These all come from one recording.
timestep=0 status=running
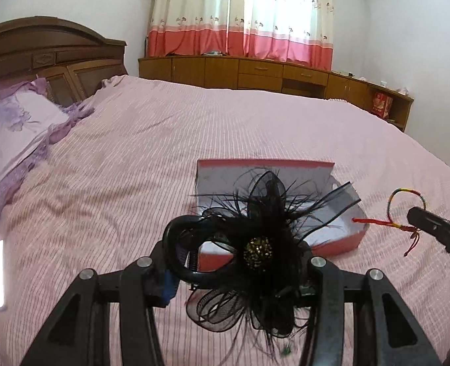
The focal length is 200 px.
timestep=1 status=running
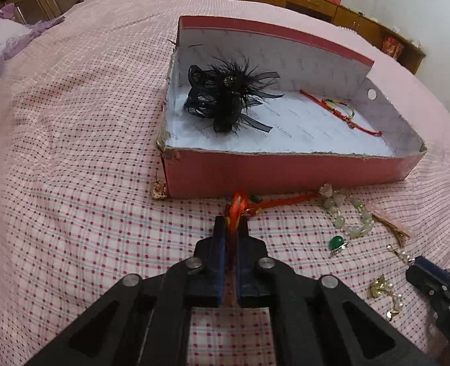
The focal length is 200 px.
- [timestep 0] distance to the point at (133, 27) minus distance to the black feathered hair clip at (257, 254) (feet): 5
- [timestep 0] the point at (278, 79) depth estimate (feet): 7
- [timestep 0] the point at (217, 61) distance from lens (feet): 6
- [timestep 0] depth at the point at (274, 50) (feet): 7
